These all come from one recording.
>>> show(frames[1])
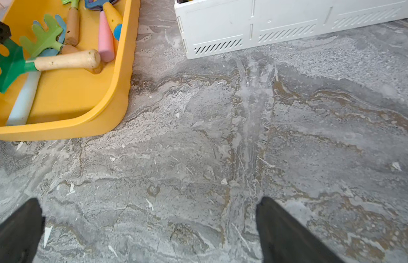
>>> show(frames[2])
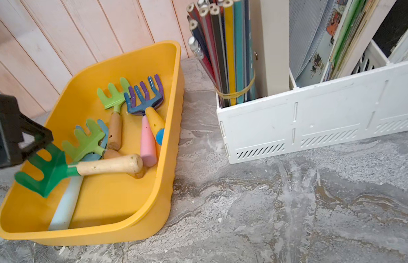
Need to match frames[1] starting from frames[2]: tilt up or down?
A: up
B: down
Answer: B: down
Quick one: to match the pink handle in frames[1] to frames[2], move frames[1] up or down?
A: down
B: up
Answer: A: down
